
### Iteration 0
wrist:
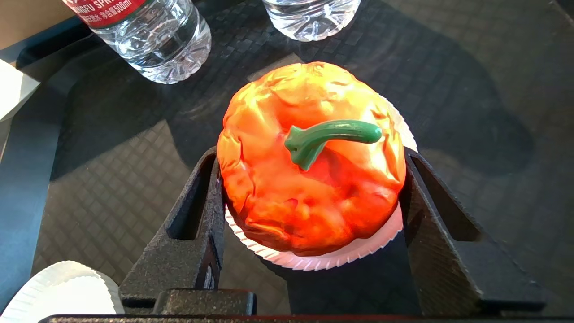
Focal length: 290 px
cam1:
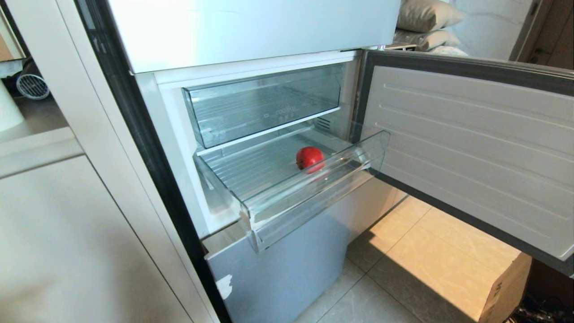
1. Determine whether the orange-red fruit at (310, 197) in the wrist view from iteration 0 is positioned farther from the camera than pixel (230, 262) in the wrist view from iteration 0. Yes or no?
No.

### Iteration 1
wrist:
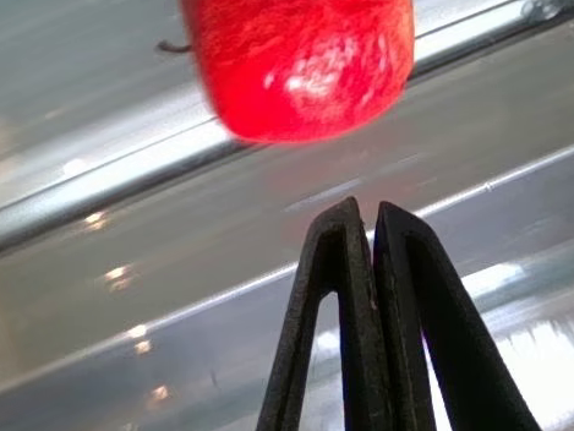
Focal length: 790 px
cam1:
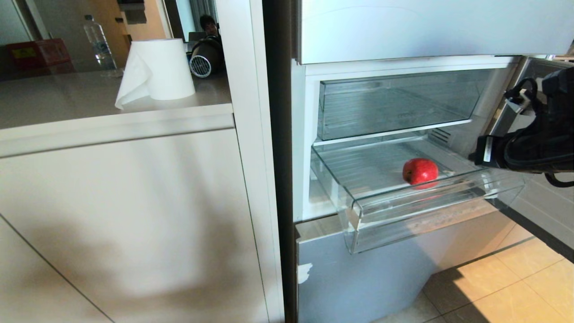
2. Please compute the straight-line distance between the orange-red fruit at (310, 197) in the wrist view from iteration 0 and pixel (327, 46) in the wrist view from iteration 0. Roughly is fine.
139 mm.
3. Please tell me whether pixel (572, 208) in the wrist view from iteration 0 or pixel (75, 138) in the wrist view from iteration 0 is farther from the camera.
Pixel (75, 138) in the wrist view from iteration 0.
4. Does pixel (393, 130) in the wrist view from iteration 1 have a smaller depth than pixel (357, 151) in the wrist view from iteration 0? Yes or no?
No.
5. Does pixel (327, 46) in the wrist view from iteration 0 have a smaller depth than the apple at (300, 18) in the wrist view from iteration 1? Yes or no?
Yes.
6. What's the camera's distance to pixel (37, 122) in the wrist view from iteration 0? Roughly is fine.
240 mm.
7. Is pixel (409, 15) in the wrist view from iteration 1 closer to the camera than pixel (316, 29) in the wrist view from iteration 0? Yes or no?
No.
